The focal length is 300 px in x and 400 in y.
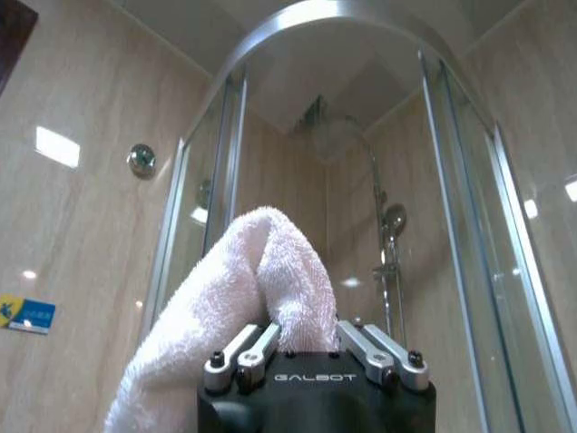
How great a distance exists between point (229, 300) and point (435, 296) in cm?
107.3

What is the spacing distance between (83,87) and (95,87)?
0.04m

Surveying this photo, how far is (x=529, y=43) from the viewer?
106.2 centimetres

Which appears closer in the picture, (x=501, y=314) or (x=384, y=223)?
(x=501, y=314)

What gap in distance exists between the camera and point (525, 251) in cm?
85.2

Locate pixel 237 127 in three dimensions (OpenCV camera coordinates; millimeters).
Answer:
(-146, -191, 847)

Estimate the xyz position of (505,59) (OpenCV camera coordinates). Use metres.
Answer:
(0.828, -0.448, 1.116)

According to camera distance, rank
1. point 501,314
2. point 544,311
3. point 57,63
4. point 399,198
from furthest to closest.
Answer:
1. point 399,198
2. point 57,63
3. point 544,311
4. point 501,314

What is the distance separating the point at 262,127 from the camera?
153.9cm

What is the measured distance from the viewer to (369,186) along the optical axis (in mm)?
1466

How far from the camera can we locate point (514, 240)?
2.873ft

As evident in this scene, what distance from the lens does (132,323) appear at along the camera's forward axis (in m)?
0.93

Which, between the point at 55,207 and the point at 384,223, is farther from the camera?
the point at 384,223

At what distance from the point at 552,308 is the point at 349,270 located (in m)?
0.76

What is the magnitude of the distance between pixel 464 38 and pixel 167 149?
1261mm

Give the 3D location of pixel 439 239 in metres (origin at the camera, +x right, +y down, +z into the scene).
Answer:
(0.578, 0.064, 1.120)

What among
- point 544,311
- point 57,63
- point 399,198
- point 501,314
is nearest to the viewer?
point 501,314

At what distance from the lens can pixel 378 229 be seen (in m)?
1.36

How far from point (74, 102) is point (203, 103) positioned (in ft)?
1.42

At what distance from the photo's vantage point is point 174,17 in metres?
1.23

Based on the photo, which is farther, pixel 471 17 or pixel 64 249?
pixel 471 17

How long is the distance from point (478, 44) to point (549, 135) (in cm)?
45.8

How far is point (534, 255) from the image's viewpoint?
84.2 centimetres
